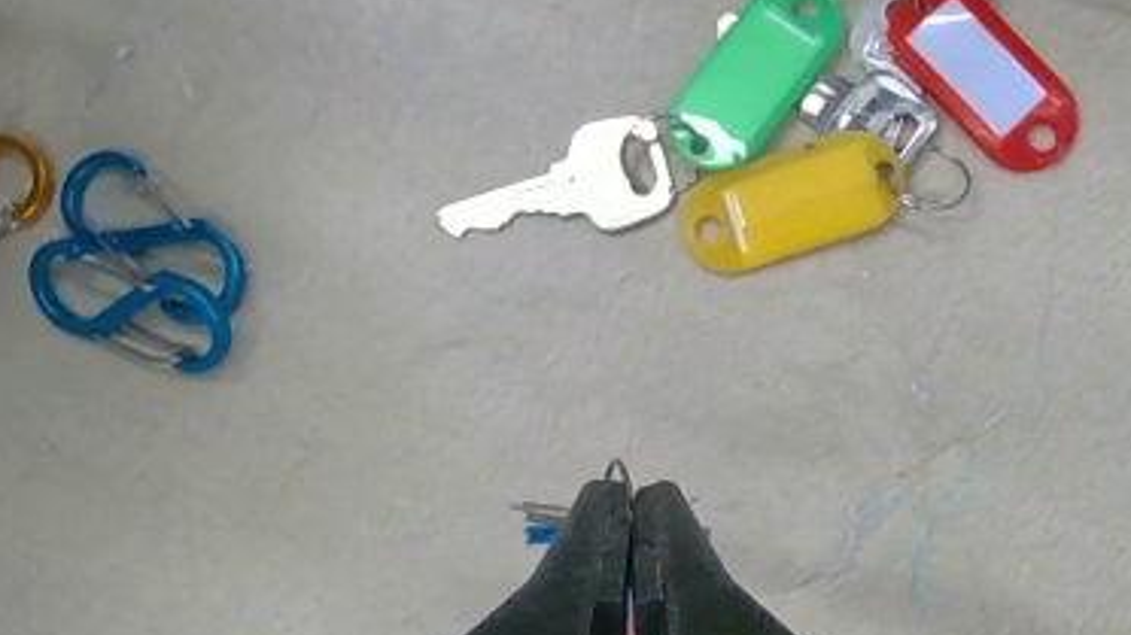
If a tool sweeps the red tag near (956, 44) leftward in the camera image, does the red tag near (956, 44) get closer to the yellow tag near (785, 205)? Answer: yes
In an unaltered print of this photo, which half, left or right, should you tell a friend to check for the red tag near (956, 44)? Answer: right
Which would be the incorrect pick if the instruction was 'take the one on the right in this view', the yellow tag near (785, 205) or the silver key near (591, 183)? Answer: the silver key
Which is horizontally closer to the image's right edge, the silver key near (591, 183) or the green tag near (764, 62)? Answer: the green tag
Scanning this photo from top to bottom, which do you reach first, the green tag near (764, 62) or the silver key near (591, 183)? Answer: the green tag
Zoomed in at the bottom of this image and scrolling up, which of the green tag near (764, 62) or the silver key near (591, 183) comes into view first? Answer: the silver key
